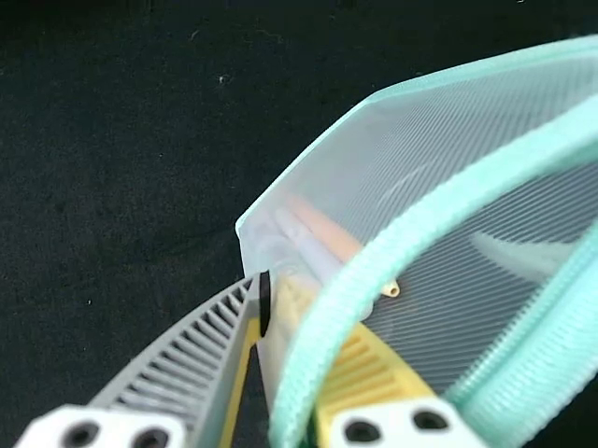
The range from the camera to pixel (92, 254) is 25.4 centimeters.
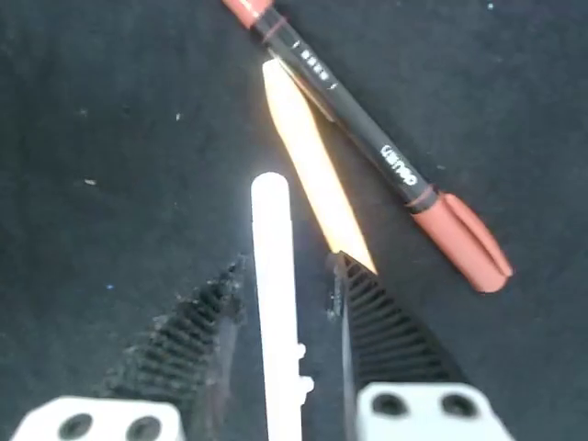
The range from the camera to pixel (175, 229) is 13.7 centimeters.
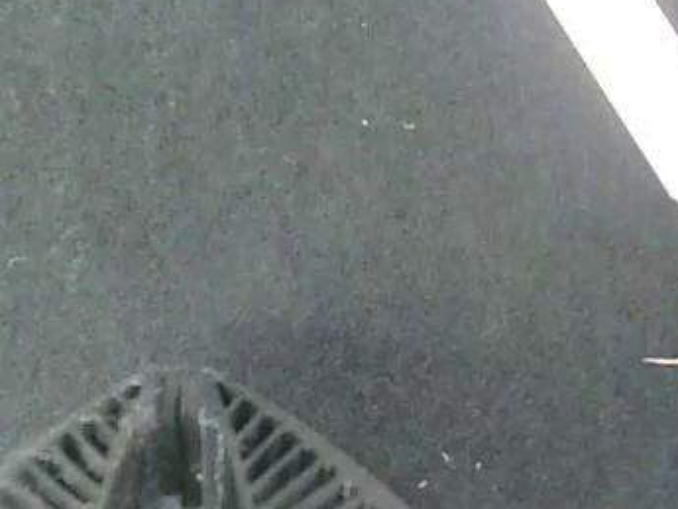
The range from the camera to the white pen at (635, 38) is 14.7 centimeters.
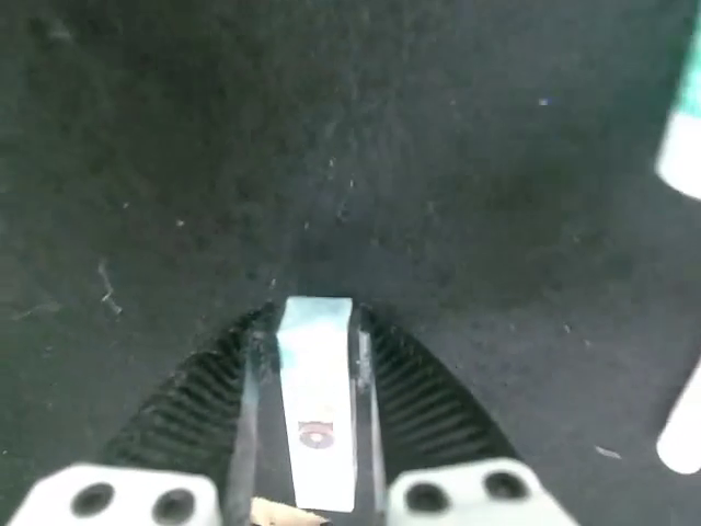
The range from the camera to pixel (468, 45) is 8.9 centimeters.
